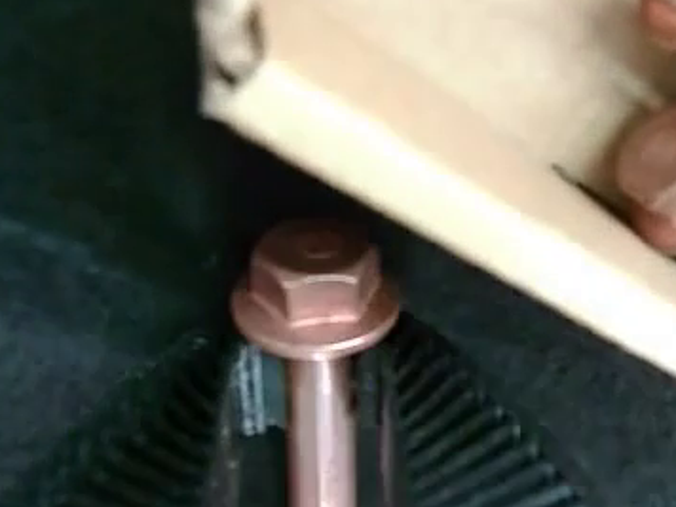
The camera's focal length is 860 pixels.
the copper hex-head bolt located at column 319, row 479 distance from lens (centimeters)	11.6
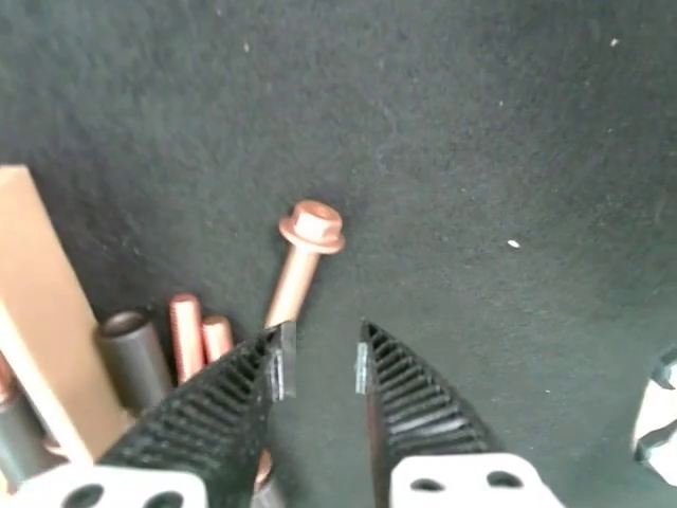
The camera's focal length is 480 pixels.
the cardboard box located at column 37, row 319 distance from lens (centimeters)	13.4
